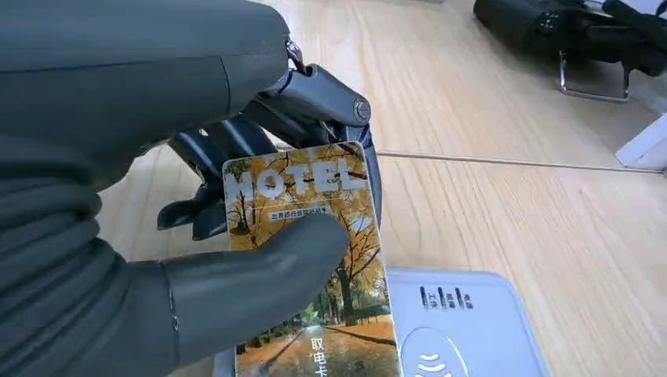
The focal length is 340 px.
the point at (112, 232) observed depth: 162 millimetres
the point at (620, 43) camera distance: 343 millimetres
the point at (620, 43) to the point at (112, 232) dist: 467 millimetres
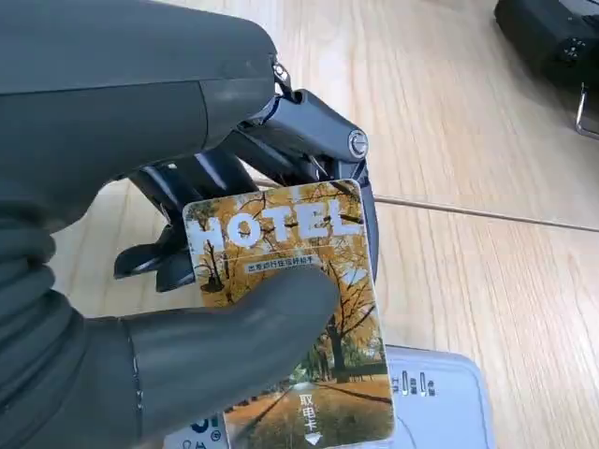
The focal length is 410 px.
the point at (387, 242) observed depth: 229 millimetres
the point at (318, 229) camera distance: 128 millimetres
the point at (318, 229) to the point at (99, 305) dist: 106 millimetres
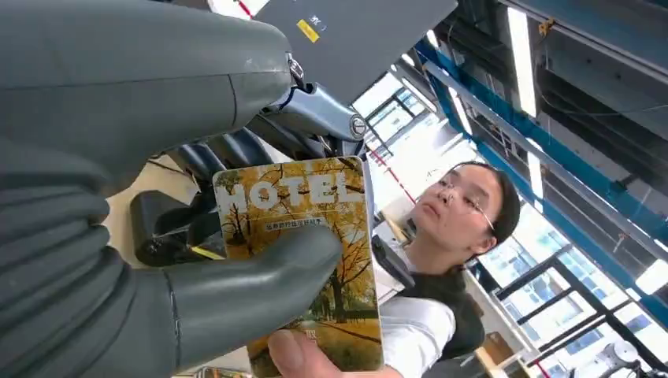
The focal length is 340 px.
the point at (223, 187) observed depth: 130 millimetres
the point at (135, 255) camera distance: 464 millimetres
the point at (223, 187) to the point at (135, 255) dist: 414 millimetres
